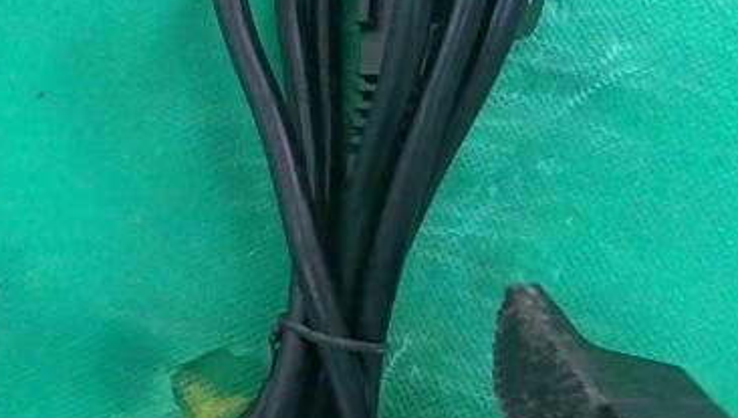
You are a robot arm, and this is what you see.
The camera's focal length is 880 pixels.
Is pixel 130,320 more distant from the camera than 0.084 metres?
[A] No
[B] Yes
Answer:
B
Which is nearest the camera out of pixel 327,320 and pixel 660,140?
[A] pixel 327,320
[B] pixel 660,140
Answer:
A
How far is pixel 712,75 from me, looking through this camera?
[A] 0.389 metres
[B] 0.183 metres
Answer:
B
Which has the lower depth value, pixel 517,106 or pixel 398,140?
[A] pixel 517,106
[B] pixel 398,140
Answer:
B
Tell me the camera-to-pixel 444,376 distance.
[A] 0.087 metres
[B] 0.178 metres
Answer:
B
